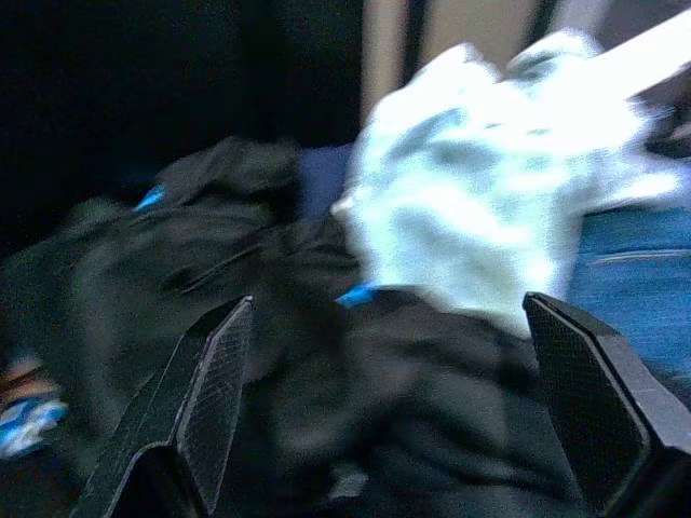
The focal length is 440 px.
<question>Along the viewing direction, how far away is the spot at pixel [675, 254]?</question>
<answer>19.8 cm</answer>
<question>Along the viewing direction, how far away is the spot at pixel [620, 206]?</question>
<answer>19.3 cm</answer>
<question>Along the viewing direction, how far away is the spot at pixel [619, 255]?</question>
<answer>19.5 cm</answer>
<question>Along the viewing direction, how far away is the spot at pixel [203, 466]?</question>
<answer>7.4 cm</answer>
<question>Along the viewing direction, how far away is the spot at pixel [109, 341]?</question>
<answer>18.7 cm</answer>
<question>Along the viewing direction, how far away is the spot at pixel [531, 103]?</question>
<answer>21.5 cm</answer>
